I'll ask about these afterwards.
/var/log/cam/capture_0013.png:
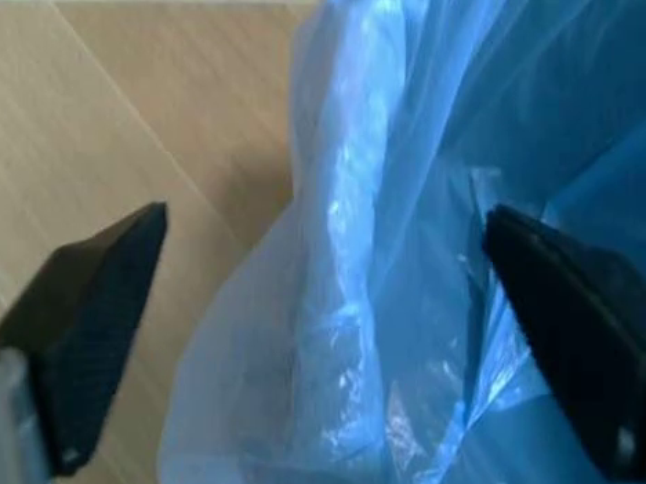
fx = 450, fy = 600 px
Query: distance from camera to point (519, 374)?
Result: 30.9 centimeters
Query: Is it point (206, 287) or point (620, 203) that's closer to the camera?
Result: Point (620, 203)
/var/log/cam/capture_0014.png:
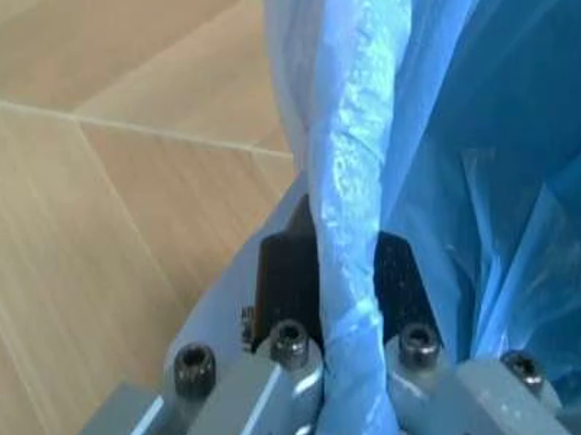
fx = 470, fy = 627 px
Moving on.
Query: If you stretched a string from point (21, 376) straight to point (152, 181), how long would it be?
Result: 18.8 centimeters
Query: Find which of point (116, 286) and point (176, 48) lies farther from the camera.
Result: Point (176, 48)
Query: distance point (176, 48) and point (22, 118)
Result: 18.3 centimeters
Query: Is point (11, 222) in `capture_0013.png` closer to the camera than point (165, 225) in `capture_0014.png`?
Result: Yes
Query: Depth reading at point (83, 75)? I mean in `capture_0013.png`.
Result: 34.0 centimeters
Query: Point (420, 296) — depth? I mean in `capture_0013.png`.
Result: 30.9 centimeters
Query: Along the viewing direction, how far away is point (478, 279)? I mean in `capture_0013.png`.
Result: 31.6 centimeters
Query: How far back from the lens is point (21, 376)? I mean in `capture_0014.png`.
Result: 41.8 centimeters
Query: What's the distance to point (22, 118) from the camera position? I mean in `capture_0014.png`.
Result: 51.3 centimeters
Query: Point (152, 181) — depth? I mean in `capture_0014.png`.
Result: 50.6 centimeters
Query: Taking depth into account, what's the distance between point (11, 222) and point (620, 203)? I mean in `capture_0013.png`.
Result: 40.3 centimeters
